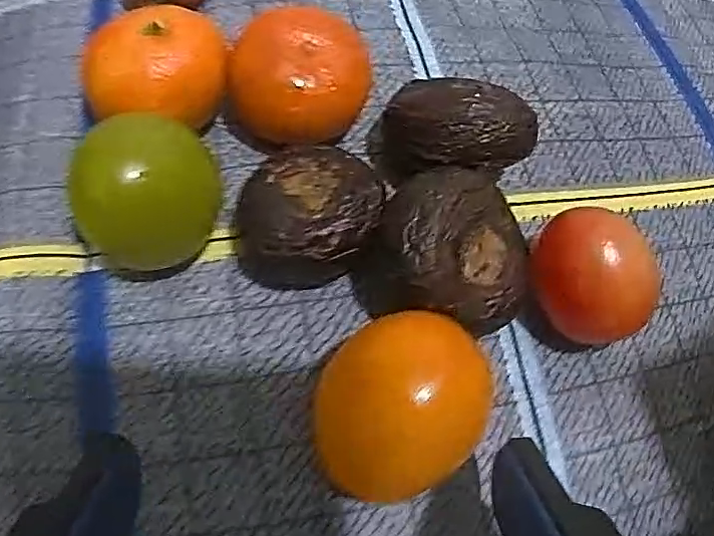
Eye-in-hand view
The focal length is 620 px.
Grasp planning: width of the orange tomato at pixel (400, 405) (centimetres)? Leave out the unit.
4.0
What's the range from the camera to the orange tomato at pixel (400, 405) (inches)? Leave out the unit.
4.3
